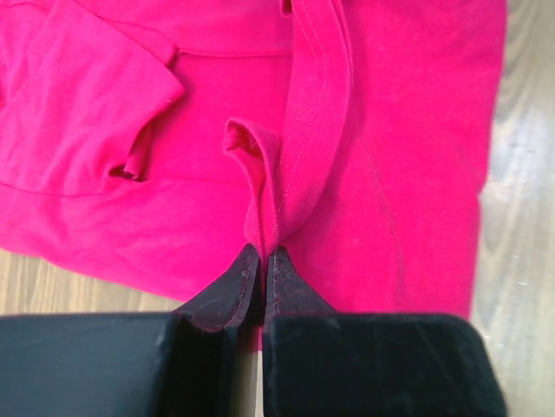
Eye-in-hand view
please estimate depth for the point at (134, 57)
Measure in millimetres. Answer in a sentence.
Measured from the camera, the point at (134, 57) is 278 millimetres away.
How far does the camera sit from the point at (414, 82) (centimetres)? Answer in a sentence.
The camera sees the point at (414, 82) at a depth of 21.7 centimetres.
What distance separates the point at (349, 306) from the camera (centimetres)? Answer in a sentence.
The estimated depth of the point at (349, 306) from the camera is 21.3 centimetres.
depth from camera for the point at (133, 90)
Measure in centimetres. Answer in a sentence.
From the viewpoint of this photo, the point at (133, 90) is 27.4 centimetres away.
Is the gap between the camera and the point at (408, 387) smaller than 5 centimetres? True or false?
true
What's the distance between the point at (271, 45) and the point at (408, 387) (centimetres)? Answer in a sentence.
The point at (271, 45) and the point at (408, 387) sit about 26.1 centimetres from each other.
